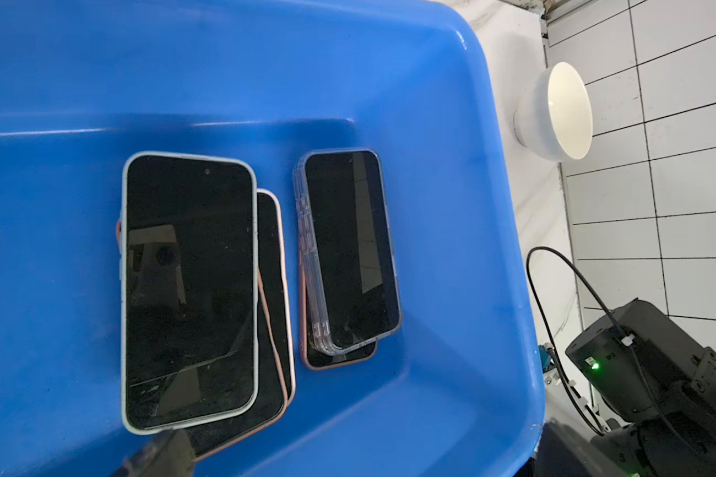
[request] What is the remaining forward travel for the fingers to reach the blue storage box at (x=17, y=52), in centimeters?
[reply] 10.6 centimeters.
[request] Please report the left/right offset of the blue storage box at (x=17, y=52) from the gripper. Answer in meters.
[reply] Left 0.137 meters.
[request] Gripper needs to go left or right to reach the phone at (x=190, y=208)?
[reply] Left.
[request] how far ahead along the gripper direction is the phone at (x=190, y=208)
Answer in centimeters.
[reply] 14.8 centimeters.
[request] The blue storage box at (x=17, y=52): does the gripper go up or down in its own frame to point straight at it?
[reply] Up.
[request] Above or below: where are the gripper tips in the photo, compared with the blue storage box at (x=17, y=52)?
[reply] Below.
